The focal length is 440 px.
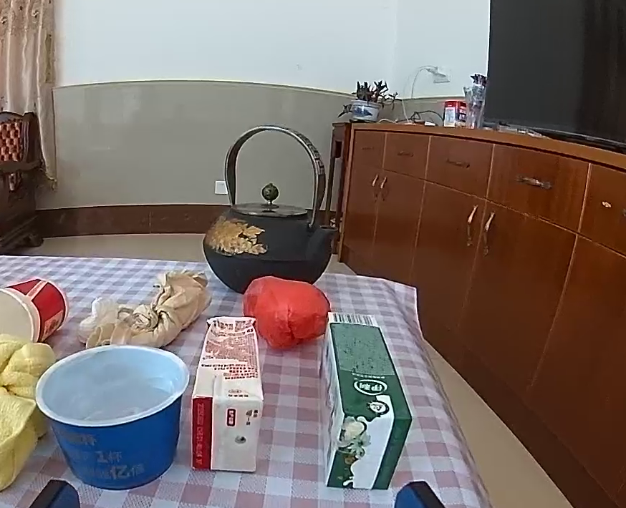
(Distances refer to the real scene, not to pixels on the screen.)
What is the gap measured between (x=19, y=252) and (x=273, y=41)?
1939 millimetres

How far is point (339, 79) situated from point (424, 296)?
1.691m

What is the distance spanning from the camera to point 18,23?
80.07 inches

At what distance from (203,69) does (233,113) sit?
335mm

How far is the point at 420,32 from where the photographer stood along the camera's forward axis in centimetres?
233.1

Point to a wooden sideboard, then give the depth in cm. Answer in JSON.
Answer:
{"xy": [589, 272], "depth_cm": 85.6}

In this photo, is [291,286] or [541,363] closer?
[291,286]

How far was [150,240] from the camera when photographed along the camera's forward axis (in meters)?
2.465

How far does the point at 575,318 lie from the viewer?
2.906ft

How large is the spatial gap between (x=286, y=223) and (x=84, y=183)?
2429 mm

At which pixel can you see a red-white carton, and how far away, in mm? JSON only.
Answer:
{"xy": [228, 401], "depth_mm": 204}

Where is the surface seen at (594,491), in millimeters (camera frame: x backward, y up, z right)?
(-720, -454, 653)

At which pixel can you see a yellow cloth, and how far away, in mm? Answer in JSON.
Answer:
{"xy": [2, 401], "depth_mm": 185}

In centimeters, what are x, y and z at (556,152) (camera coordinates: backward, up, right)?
(-96.6, 28.7, 60.8)

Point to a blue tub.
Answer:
[117, 416]

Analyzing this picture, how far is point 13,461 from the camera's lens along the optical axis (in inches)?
6.72

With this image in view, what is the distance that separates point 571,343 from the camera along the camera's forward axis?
887mm

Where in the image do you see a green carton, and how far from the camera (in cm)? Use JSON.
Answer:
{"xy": [364, 405], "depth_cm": 21.2}

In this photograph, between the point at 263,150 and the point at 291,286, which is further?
the point at 263,150

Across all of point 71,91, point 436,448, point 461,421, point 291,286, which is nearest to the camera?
point 436,448

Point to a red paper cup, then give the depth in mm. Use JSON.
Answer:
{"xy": [20, 312], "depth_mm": 286}

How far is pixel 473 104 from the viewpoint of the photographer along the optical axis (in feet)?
5.713

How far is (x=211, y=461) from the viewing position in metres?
0.211
